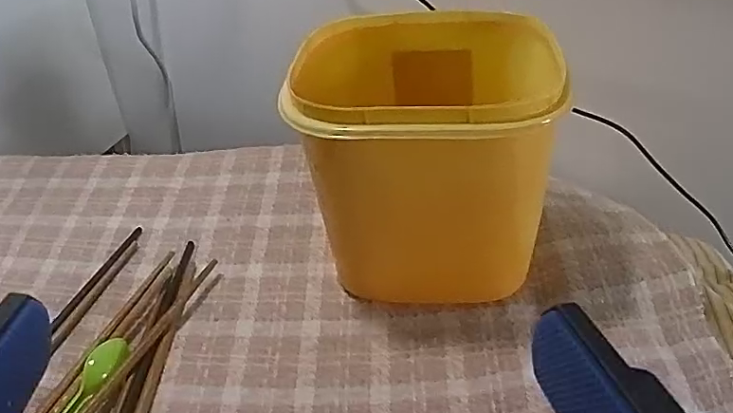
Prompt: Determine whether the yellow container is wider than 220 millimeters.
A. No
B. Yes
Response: A. No

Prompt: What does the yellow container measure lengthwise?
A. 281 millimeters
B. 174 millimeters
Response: B. 174 millimeters

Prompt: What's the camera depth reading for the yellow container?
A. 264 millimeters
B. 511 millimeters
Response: A. 264 millimeters

